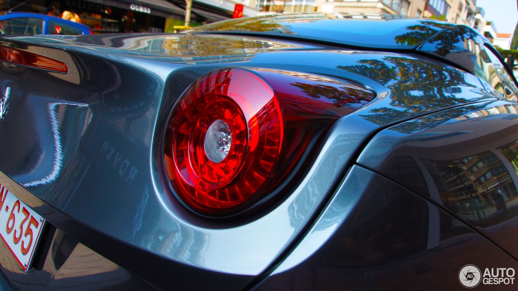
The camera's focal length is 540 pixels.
- What's farther from the viewpoint: the surface at <41, 180> or the red tail lamp housing at <248, 133>?
- the surface at <41, 180>
- What's farther from the viewpoint: the surface at <109, 125> or the surface at <27, 78>?
- the surface at <27, 78>
- Give me the range from the camera to the chrome center reflector. Give it in cm.
- 73.8 centimetres
- For this image, determine the depth of the surface at <311, 134>. Give it in cm.
- 71.4 centimetres
- how far the red tail lamp housing at <248, 133> from the chrome center reflector at <217, 141>
Give it in cm.
- 5.2 centimetres
